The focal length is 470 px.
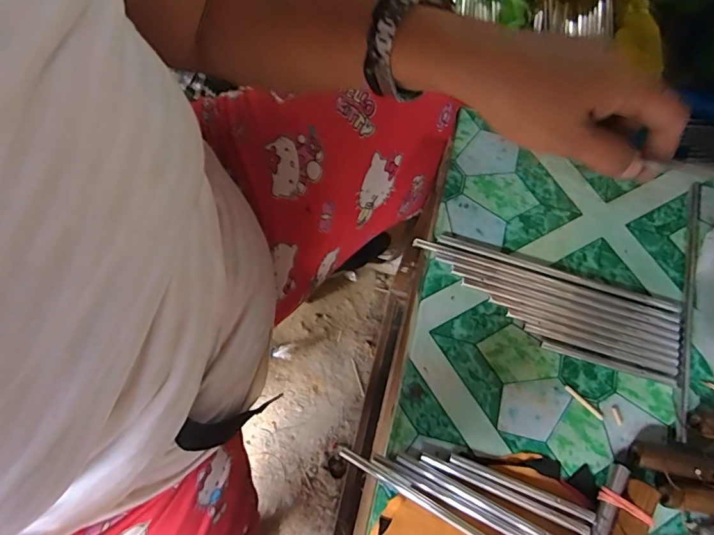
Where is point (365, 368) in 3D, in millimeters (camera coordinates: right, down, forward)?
(18, 200, 925)

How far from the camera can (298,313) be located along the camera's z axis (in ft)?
3.117

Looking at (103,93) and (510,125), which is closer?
(103,93)

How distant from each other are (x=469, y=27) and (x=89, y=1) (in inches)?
7.15

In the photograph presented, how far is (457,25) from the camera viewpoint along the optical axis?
0.255 meters

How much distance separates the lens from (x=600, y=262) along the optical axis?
361 mm

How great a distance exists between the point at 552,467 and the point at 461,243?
168 mm

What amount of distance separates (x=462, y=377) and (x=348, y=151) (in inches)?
8.75

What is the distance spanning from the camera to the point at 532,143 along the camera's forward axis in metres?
0.258

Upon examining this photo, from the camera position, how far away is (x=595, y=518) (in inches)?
11.69

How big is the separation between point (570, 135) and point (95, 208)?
233 mm

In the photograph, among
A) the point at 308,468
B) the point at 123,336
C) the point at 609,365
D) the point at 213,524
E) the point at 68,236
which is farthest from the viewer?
the point at 308,468

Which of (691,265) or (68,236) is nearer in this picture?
(68,236)

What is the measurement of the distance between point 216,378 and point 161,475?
8.1 centimetres

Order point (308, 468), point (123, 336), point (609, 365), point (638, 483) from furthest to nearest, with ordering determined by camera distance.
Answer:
point (308, 468) → point (609, 365) → point (638, 483) → point (123, 336)

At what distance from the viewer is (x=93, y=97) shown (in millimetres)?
199

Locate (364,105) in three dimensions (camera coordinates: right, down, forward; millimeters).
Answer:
(7, -145, 420)

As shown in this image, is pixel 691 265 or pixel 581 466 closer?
pixel 581 466

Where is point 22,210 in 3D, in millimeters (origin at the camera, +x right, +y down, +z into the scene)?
(-126, -21, 178)

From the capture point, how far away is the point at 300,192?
0.431m

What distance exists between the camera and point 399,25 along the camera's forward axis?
0.262 meters

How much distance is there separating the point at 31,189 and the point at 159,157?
6.1 cm

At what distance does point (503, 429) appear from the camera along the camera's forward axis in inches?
12.71
